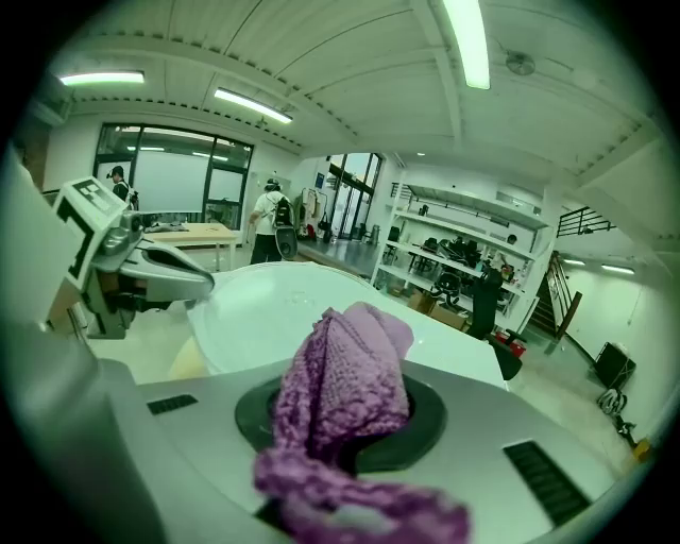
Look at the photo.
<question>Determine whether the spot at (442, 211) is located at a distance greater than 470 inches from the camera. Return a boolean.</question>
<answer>False</answer>
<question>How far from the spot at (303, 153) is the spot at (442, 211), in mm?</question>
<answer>6189 millimetres</answer>
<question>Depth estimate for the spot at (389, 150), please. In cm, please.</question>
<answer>243.6 centimetres</answer>
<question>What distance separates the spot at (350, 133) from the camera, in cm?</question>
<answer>245.1 centimetres</answer>
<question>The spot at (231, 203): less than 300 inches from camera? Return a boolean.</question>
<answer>True</answer>
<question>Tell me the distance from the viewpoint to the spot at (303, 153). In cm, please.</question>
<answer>358.7 centimetres</answer>
